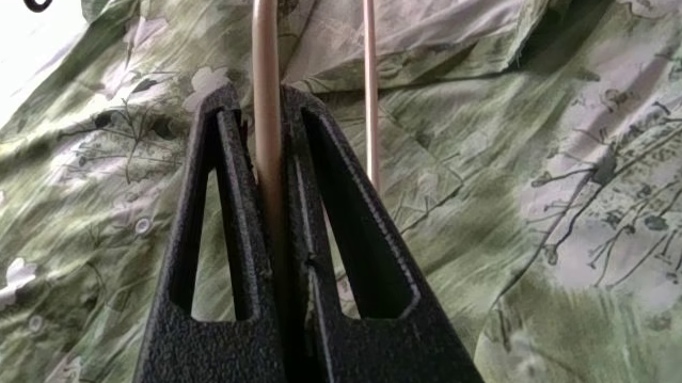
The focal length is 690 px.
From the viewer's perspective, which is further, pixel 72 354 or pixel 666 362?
pixel 72 354

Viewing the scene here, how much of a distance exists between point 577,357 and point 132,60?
42.7 centimetres

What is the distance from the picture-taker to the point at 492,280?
359 millimetres

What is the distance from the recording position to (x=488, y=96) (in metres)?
0.412

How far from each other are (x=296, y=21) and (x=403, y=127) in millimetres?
137

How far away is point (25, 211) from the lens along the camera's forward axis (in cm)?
54.4

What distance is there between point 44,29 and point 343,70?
1.312 feet

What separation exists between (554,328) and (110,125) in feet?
1.214

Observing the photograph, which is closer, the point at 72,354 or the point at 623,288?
the point at 623,288

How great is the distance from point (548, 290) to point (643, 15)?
15.4 cm

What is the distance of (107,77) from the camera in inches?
23.10

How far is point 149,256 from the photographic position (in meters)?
0.465

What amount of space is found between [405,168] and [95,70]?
0.332 meters

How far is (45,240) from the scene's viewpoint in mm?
520

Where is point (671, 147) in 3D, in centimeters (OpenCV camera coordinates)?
(14.6, -2.1, 34.2)

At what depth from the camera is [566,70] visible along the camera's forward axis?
1.276ft

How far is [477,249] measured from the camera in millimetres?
371

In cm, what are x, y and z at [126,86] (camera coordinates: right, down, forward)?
(-18.6, -9.0, 57.2)

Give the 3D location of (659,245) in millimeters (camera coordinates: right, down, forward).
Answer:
(133, 22, 327)

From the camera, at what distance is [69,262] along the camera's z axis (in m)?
0.495

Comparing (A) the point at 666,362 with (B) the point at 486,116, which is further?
(B) the point at 486,116
